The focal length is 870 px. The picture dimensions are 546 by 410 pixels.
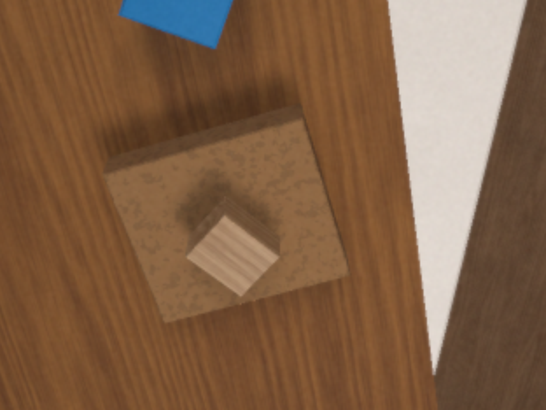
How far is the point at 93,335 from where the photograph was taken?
1.516 ft

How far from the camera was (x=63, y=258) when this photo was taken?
1.446 feet

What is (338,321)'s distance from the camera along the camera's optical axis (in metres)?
0.459

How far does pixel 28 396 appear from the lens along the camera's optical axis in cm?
48.0

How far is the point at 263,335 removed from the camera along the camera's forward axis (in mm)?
463

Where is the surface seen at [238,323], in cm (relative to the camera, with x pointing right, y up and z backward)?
(-1.8, -6.2, -45.9)

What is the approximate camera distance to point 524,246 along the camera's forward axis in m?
1.184

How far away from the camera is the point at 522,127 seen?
1.105 m

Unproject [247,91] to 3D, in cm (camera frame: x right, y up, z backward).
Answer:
(-1.2, 5.2, -40.1)

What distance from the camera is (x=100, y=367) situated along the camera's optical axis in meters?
0.471
